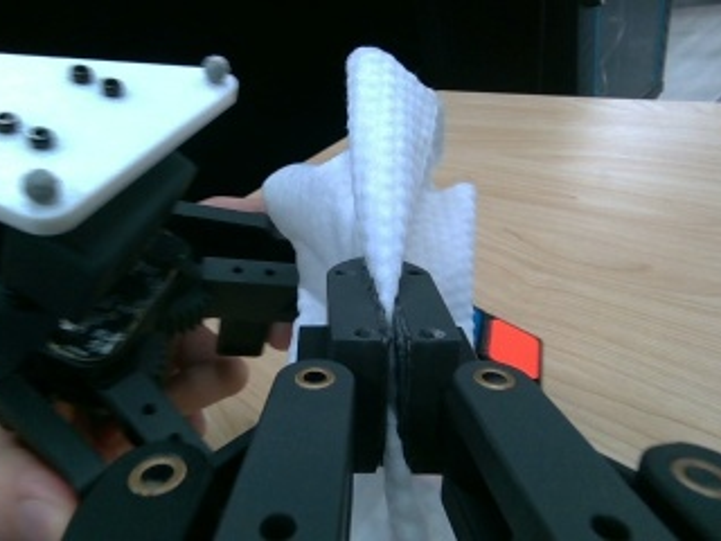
farther from lens, the surface at x=591, y=185 or the surface at x=138, y=291	the surface at x=591, y=185
depth reading for the white wipe located at x=397, y=213	0.10 meters
the surface at x=697, y=46 to the surface at x=266, y=86 depth separation	1.20 meters
closer to viewer the surface at x=253, y=82 vs the surface at x=370, y=100	the surface at x=370, y=100
the surface at x=21, y=298 camera depth	0.12 meters
